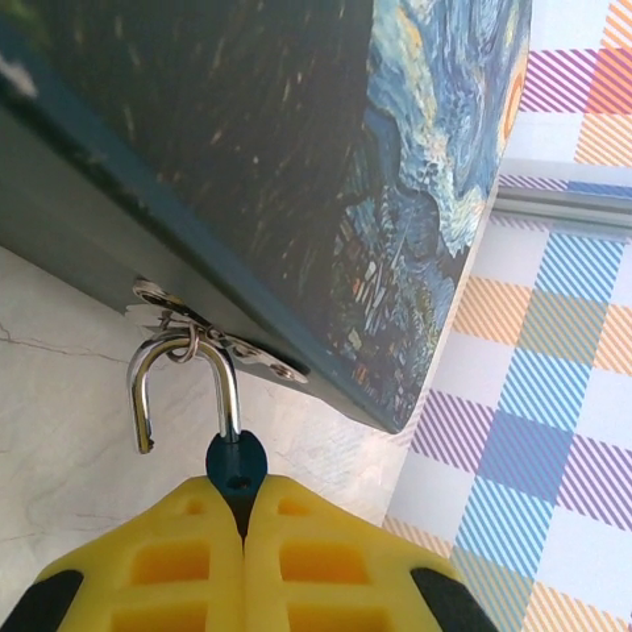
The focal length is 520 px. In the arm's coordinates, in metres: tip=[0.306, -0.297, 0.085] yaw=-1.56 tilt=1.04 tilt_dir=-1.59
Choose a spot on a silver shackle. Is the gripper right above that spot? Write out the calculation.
Silver shackle: pixel (170, 341)
Spot straight below the gripper: (8, 404)
Offset right in the image ≈ 0.008 m
Offset up in the image ≈ 0.026 m
Image right, in the arm's axes = (cos(yaw), sin(yaw)) = (cos(-1.56), sin(-1.56)) = (0.011, -1.000)
Image up, in the arm's axes = (-sin(yaw), cos(yaw)) = (1.000, 0.011)
Move = offset right * image right + offset up * image up = 0.008 * (0.011, -1.000) + 0.026 * (1.000, 0.011) = (0.026, -0.008) m
New position = tip + move = (0.306, -0.297) + (0.026, -0.008) = (0.332, -0.305) m
Length of the move = sqrt(0.026^2 + (-0.008)^2) = 0.027 m
Lined up (within 0.02 m)? 0.027 >= 0.02, so no
